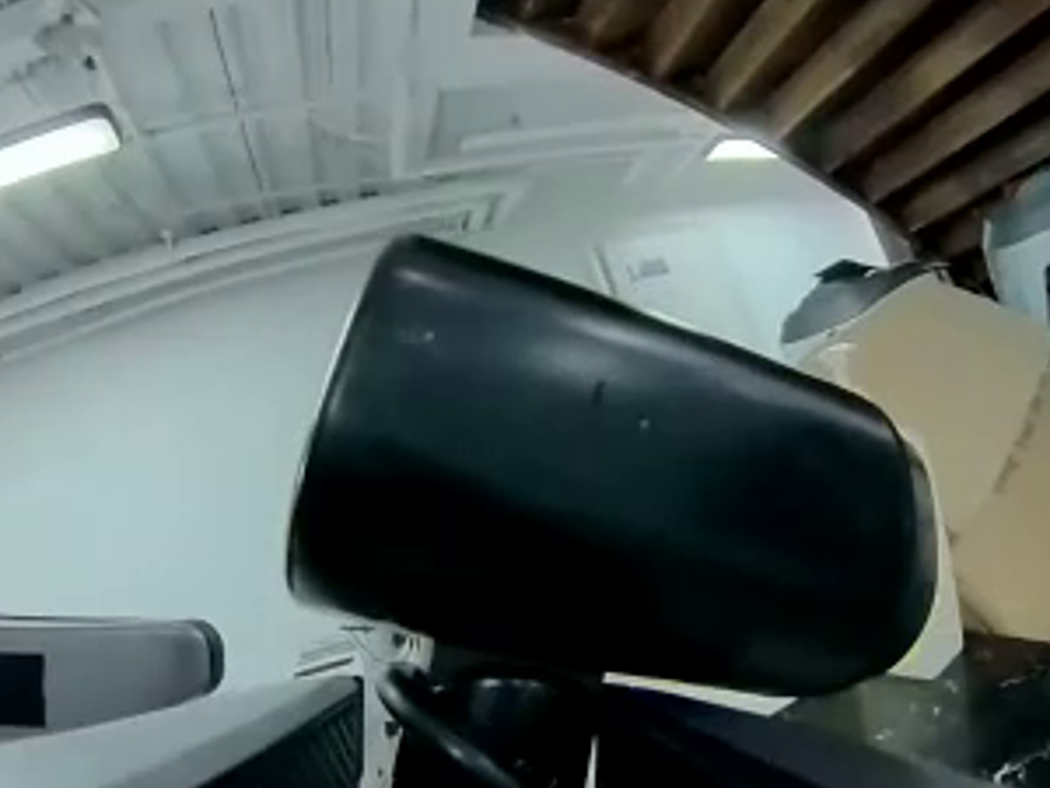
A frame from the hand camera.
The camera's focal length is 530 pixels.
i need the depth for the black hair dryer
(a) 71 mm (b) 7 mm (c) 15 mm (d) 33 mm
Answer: (a) 71 mm
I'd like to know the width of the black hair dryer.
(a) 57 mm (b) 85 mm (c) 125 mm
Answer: (a) 57 mm
